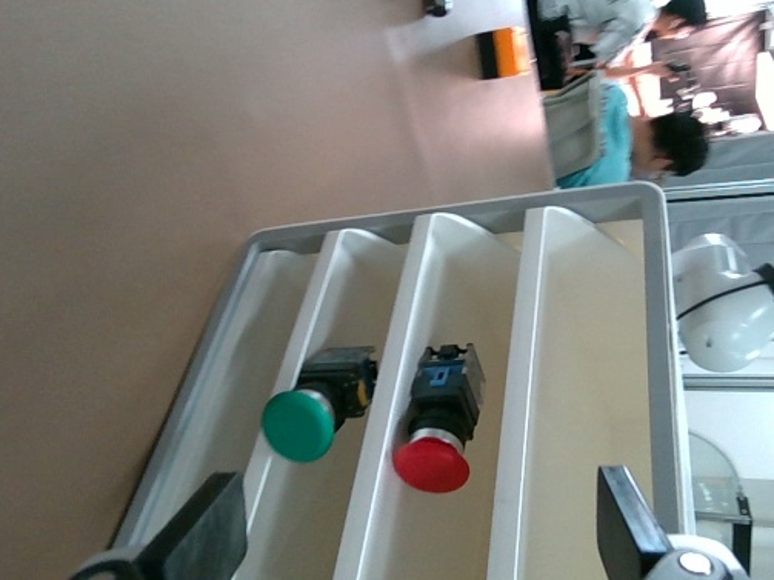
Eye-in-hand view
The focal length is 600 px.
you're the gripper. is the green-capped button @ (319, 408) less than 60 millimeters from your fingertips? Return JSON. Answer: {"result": false}
